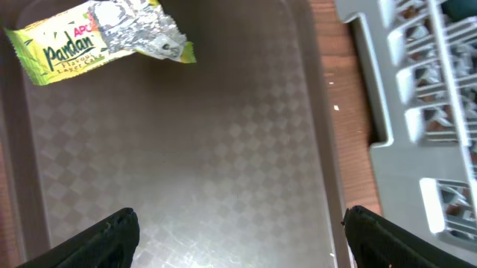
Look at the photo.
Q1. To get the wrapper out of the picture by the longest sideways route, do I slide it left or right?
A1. Right.

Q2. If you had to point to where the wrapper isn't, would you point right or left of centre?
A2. Right.

